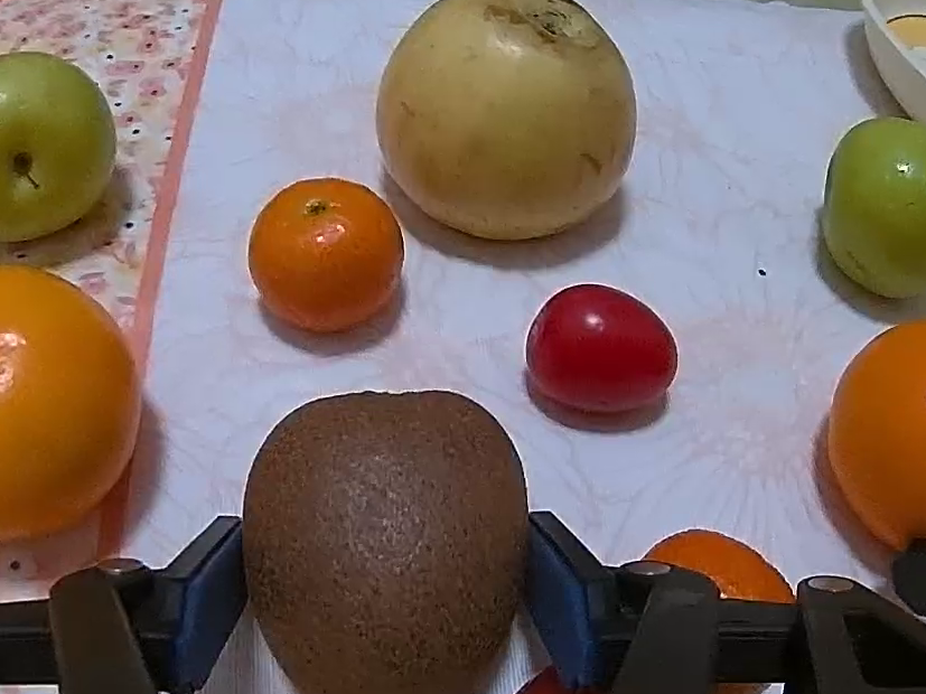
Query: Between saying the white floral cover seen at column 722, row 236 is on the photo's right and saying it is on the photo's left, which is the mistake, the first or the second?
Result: the second
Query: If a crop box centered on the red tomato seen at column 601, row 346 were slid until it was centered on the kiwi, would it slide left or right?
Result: left
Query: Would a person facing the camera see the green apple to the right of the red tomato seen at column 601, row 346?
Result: yes
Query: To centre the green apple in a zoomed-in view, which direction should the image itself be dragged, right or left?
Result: right
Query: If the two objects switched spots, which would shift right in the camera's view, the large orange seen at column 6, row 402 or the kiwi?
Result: the large orange
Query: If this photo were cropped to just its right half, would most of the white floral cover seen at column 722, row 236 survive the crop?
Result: yes
